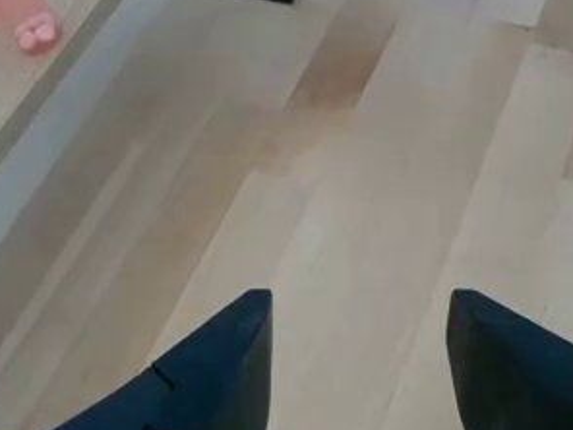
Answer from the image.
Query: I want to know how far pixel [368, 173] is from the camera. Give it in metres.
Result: 0.404
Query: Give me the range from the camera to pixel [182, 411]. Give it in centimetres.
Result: 6.6
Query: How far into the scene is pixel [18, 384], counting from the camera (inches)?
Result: 14.9
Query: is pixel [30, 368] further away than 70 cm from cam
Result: no
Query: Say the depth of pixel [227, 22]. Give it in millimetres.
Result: 493
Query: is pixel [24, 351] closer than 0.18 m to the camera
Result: no
